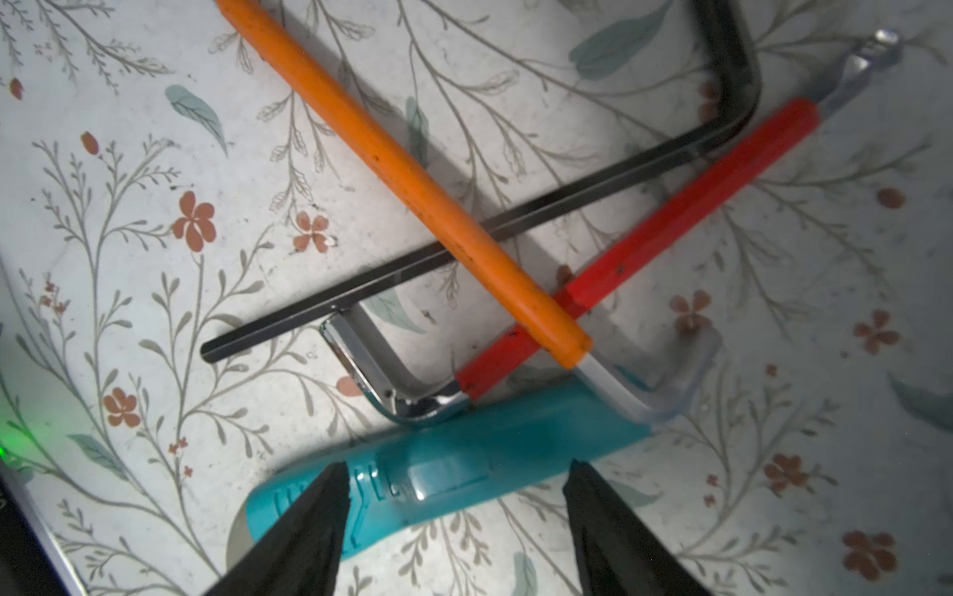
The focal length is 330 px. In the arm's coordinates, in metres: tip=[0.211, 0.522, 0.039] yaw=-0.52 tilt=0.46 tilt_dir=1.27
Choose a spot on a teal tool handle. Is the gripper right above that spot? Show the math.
Teal tool handle: pixel (428, 473)
Where the gripper would land: (461, 454)
Error right in the image ~ -0.011 m
Error up in the image ~ -0.006 m
Image right, in the arm's axes = (cos(yaw), sin(yaw)) = (cos(-0.52), sin(-0.52)) = (0.868, -0.497)
Image up, in the arm's axes = (-sin(yaw), cos(yaw)) = (0.497, 0.868)
Move = error right * image right + error up * image up = -0.011 * (0.868, -0.497) + (-0.006) * (0.497, 0.868) = (-0.013, 0.000) m
Goal = tip + move = (0.211, 0.522) + (-0.013, 0.000) = (0.198, 0.522) m
Length of the move = sqrt((-0.013)**2 + 0.000**2) = 0.013 m
Lined up (within 0.02 m)? 0.013 < 0.02, so yes
